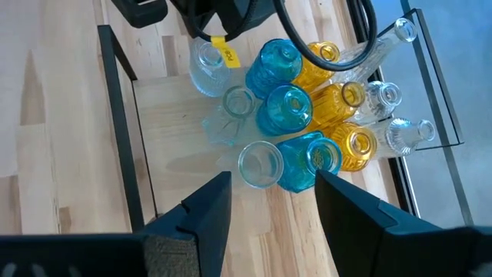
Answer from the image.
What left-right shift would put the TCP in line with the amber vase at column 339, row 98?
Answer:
right by 10.8 cm
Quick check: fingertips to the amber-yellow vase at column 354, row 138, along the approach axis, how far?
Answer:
about 21.7 cm
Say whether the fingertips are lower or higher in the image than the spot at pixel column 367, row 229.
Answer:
higher
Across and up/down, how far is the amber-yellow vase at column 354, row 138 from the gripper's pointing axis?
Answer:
right by 12.8 cm and down by 6.1 cm
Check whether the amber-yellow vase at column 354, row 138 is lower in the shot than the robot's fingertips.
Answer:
no
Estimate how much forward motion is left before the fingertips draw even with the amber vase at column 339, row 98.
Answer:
about 23.7 cm
